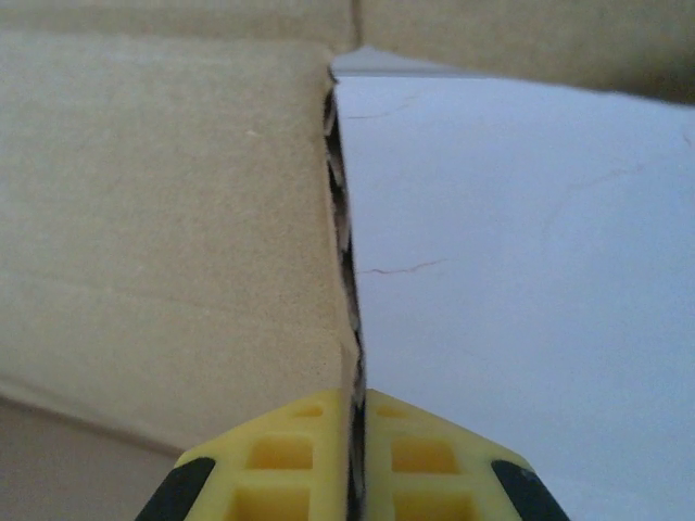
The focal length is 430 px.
Question: Checking: how far is pixel (396, 164) from my camera right now? Measure in cm. Leave out the unit.
Answer: 34.4

Question: Checking: how far is pixel (515, 343) from my camera right now? Measure in cm. Leave out the unit.
Answer: 24.1

Question: Checking: how far is pixel (267, 449) from my camera right now? Measure in cm. Leave out the unit.
Answer: 7.1

